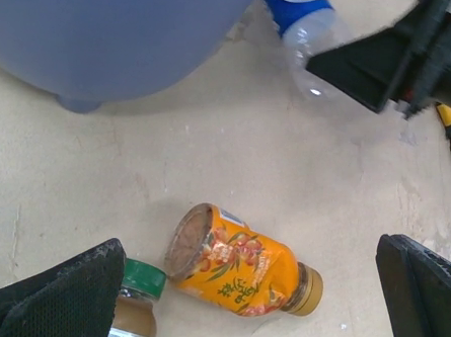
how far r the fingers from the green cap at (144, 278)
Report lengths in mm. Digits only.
163
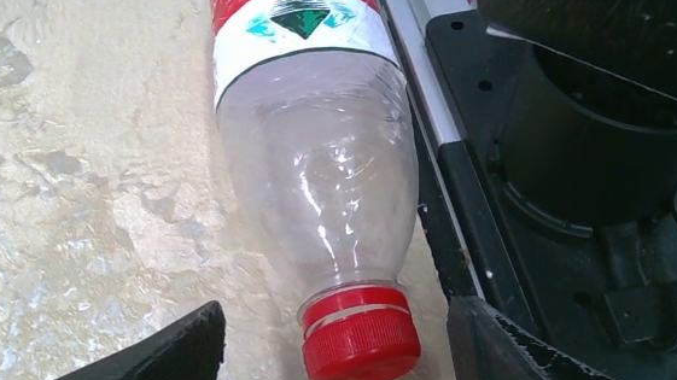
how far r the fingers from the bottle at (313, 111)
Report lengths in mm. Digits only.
64
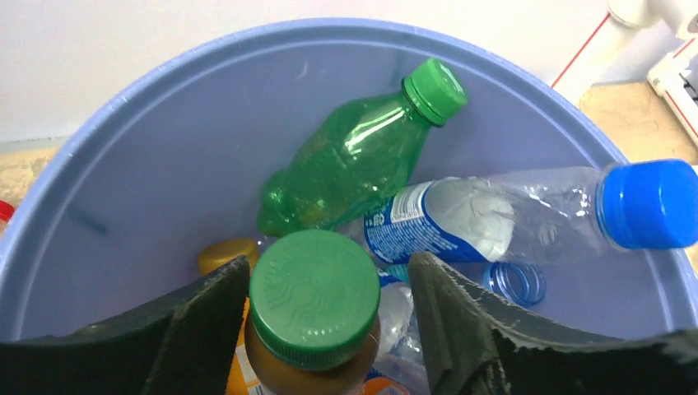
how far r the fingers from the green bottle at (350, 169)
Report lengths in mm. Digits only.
58
